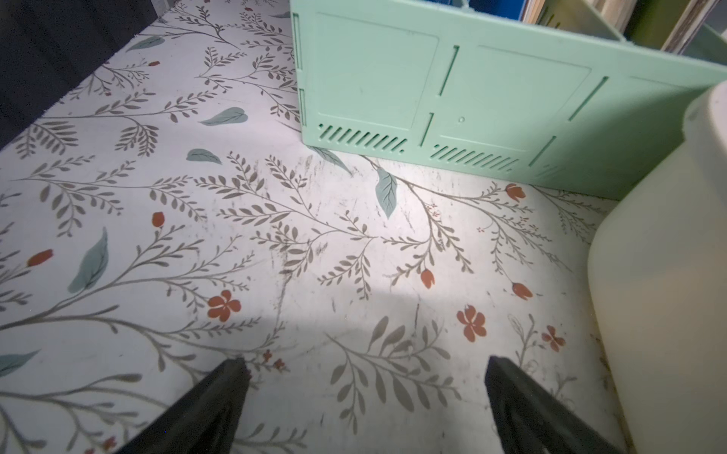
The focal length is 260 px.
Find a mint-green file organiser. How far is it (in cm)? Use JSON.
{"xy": [549, 104], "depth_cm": 14.4}
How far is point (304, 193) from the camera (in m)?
0.164
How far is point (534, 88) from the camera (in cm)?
13.8
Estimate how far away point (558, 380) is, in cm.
12.6
